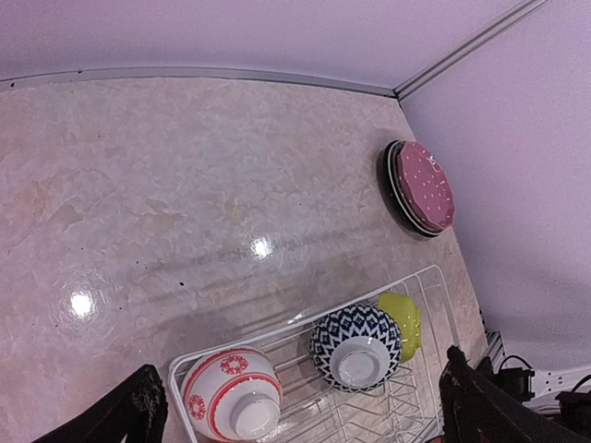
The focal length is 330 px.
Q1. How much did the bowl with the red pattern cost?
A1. The photo can't tell me what that bowl cost.

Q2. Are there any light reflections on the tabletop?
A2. Yes, two bright spots of glare.

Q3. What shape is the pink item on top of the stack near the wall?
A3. Round and flat, like a disc.

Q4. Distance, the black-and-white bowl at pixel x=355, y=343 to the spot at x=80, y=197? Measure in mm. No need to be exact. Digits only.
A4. 350

